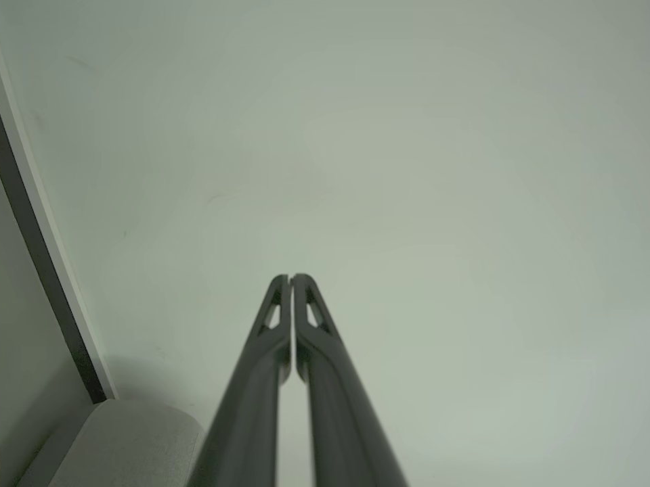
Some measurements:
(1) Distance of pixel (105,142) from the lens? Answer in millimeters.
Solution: Around 499 mm.
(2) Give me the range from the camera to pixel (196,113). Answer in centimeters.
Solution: The depth is 49.7 cm.
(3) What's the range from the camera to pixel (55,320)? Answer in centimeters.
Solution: About 62.7 cm from the camera.
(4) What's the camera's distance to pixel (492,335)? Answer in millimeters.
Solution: I'd estimate 753 mm.
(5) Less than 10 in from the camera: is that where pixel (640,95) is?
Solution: no
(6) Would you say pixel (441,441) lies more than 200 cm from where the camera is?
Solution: no
